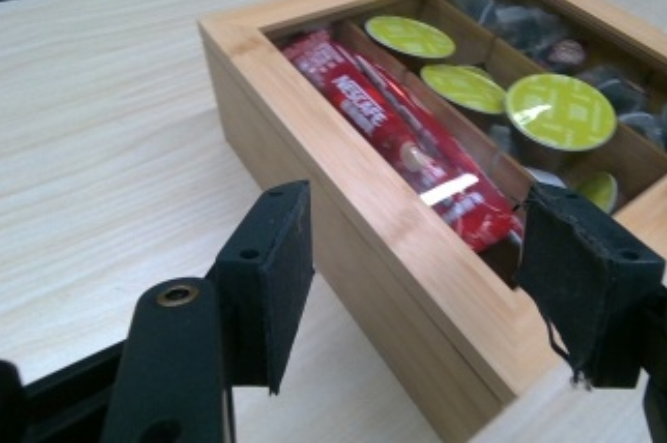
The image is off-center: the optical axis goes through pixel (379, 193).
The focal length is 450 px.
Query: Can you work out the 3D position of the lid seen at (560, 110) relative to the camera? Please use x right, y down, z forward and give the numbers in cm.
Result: (8.9, -4.0, 21.9)
